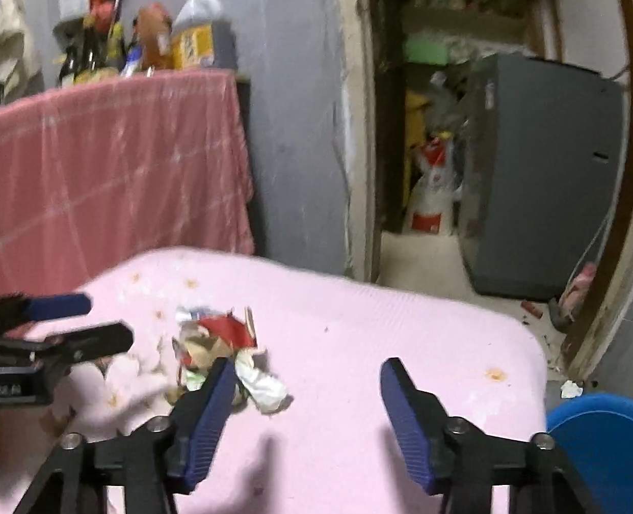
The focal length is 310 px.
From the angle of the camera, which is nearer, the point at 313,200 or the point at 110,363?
the point at 110,363

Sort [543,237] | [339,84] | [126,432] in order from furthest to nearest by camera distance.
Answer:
[543,237]
[339,84]
[126,432]

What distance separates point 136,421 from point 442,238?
154.2 centimetres

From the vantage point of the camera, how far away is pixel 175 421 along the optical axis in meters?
0.07

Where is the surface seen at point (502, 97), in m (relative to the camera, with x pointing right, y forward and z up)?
(0.544, 0.714, 0.479)

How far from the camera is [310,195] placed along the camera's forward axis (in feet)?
2.29

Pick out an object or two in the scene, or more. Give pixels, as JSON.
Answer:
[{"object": "blue bin", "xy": [623, 473]}]

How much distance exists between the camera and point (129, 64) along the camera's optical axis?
506 millimetres

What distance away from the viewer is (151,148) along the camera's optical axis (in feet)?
1.31

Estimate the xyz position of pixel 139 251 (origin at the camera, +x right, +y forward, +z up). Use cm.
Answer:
(-26.4, 41.7, 1.2)

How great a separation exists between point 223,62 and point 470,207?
1062 mm

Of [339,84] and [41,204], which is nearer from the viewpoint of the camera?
[41,204]

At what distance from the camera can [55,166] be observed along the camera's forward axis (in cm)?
25.9

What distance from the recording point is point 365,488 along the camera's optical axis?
0.12m

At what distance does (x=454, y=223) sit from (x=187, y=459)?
5.329 ft

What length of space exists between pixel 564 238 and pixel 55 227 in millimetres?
1280

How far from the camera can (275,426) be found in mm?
158

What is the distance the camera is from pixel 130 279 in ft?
0.96
